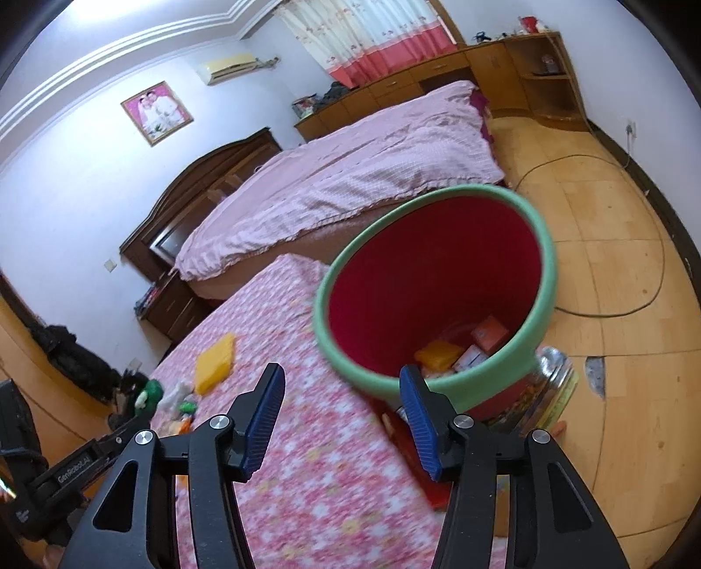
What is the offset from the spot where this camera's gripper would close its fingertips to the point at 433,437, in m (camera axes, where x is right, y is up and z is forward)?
(0.026, -0.005, -0.058)

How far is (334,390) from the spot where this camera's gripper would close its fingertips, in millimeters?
103

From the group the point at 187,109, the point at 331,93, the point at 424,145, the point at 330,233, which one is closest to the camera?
the point at 424,145

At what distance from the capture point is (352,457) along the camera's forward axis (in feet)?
0.563

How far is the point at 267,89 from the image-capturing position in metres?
2.594

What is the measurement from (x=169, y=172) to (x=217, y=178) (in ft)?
1.611

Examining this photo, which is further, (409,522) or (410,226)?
(410,226)

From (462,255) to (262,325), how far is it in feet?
0.946

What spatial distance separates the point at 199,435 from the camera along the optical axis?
0.219 ft

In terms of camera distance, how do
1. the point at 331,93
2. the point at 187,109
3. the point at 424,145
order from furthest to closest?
1. the point at 331,93
2. the point at 187,109
3. the point at 424,145

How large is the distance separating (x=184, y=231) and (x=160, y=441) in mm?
2310

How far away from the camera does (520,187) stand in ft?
3.689

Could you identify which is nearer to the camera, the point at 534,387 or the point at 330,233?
the point at 534,387

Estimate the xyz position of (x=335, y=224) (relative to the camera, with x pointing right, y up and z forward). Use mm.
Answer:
(-26, 222, 778)

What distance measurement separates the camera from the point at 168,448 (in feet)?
0.208

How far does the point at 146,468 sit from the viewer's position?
49 mm

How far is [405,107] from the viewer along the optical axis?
1.374 metres

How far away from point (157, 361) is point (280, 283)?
6.685 ft

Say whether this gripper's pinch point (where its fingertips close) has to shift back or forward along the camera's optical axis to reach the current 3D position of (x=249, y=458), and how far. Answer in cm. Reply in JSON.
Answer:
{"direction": "back", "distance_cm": 6.2}

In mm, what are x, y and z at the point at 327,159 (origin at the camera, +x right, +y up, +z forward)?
(-89, 748, 1306)

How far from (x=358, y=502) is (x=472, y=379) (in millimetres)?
114

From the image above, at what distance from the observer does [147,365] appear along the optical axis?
67.35 inches

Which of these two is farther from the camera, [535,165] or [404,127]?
[535,165]

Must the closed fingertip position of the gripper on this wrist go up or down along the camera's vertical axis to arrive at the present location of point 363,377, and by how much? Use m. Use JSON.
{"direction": "down", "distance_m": 0.024}

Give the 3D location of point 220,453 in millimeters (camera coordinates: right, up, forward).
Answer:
(-36, -45, 64)

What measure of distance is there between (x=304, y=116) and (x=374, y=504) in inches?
147.53

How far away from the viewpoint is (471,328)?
39.5 cm
